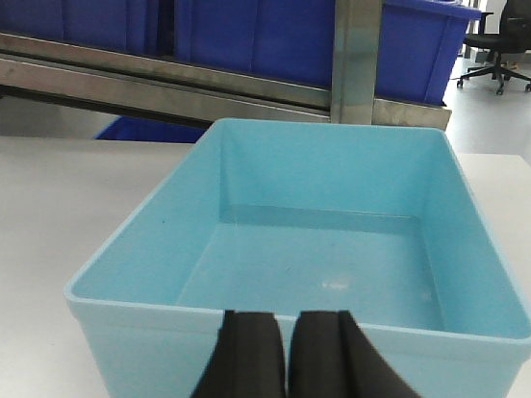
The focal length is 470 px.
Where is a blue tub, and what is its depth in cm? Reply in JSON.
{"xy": [313, 260], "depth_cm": 45.6}
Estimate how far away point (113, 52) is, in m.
0.707
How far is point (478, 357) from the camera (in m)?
0.235
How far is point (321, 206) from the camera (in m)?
0.543
